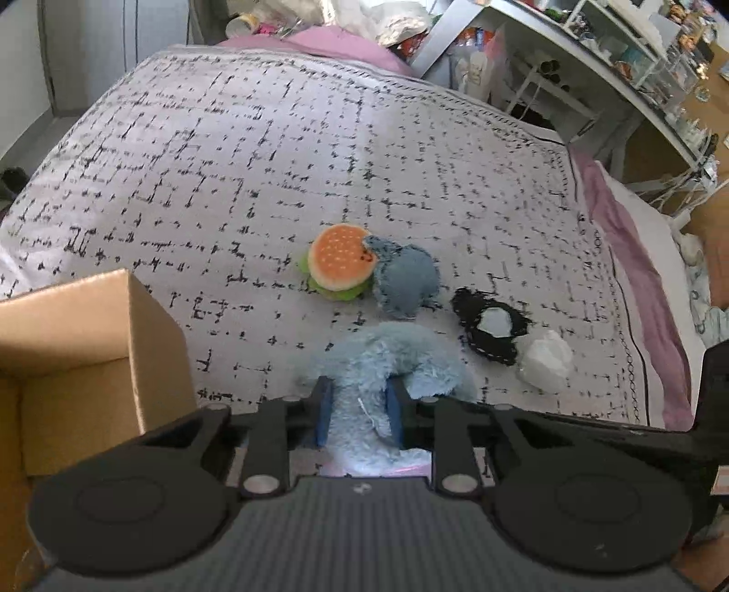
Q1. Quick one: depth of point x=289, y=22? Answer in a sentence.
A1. The picture puts point x=289, y=22 at a depth of 546 mm.

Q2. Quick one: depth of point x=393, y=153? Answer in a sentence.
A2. The picture puts point x=393, y=153 at a depth of 362 mm.

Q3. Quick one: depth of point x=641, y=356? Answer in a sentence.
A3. The picture puts point x=641, y=356 at a depth of 332 mm.

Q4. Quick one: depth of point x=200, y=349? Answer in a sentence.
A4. The picture puts point x=200, y=349 at a depth of 213 mm.

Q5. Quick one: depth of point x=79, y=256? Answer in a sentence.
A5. The picture puts point x=79, y=256 at a depth of 210 mm.

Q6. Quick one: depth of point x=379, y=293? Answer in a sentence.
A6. The picture puts point x=379, y=293 at a depth of 237 mm.

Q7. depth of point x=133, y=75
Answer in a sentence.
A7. The estimated depth of point x=133, y=75 from the camera is 330 mm.

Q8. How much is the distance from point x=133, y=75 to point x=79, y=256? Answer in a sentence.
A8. The vector from point x=133, y=75 to point x=79, y=256 has a length of 337 mm.

